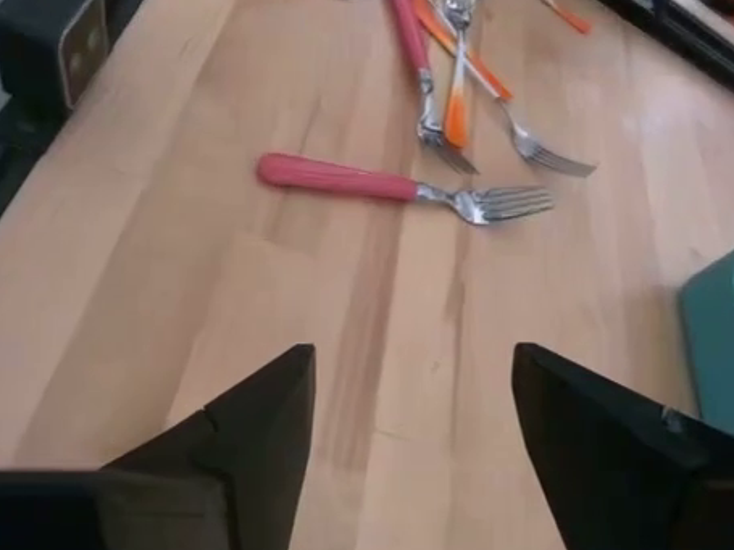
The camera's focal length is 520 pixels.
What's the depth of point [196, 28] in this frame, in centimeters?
I'd say 30.7 cm.
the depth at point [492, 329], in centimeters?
Roughly 31.5 cm from the viewpoint.
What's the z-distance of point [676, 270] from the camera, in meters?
It's about 0.432 m away.
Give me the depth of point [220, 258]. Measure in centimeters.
Approximately 25.5 cm.
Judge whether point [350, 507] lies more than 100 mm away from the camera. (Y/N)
Y
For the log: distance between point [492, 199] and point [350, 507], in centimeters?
The distance is about 22.2 cm.
